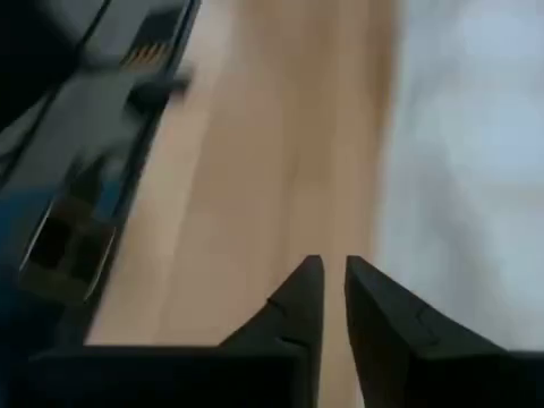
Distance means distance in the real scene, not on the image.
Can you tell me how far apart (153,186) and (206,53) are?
133mm

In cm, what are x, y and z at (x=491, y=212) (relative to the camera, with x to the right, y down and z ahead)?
(10.5, 0.4, 16.8)

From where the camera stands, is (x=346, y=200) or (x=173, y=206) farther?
(x=173, y=206)

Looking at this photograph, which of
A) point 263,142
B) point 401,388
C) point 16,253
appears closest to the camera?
point 401,388

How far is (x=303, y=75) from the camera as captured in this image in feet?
0.861

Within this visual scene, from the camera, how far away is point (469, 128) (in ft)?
0.633

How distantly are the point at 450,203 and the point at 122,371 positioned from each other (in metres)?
0.176

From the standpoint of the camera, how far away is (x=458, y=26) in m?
0.229

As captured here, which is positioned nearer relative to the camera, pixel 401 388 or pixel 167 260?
pixel 401 388

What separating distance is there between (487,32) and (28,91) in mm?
2391

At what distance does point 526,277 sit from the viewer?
0.489 ft

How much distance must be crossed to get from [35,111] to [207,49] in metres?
2.042

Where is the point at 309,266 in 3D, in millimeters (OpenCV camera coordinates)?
(10, 16, 94)

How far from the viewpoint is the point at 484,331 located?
0.146 metres

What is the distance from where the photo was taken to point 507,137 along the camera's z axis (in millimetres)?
182

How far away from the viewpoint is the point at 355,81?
0.241 meters

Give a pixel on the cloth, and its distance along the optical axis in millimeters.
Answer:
(527, 149), 175 millimeters

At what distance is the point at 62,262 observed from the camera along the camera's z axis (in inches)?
8.30
